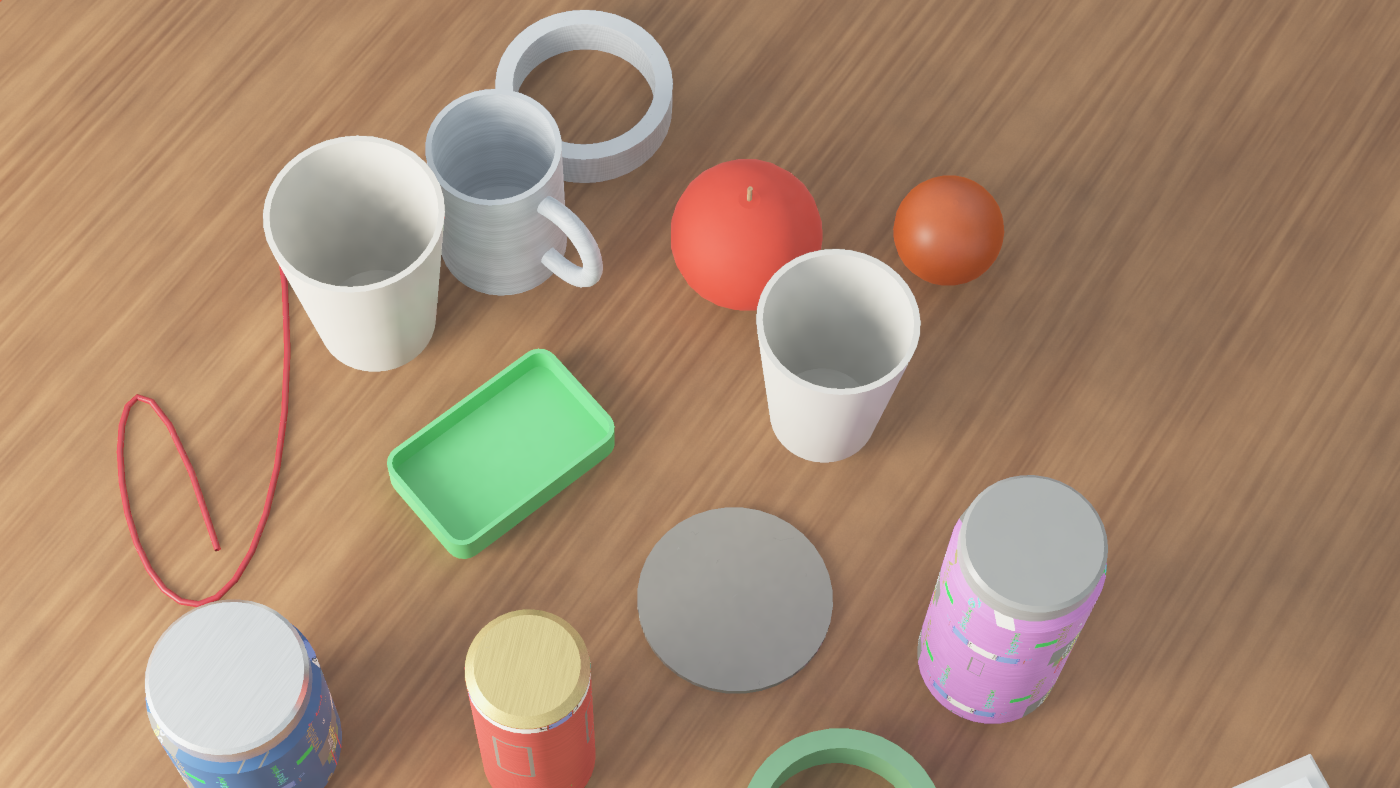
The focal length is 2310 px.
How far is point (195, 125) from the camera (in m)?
1.24
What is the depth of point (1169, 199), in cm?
123.5
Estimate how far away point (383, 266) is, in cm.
119.8
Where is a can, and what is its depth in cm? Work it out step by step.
Pixel: (532, 701)
Edge pixels: (470, 703), (591, 696)
Size in the image = √((591 - 470)² + (703 - 696)²) = 121 px
Physical size ≈ 5.1 cm
Depth = focal length · physical size / size in the image = 2310 · 5.1 / 121 = 97.4 cm
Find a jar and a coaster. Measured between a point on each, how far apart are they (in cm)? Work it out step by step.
Jar: at (242, 700), depth ≈ 99.5 cm
Coaster: at (734, 600), depth ≈ 112.6 cm
Difference in the image plane ≈ 21.6 cm
Depth difference = 112.6 - 99.5 = 13.1 cm
Straight-line distance = √(difference in the image plane² + depth difference²) = √(21.6² + 13.1²) = 25.3 cm
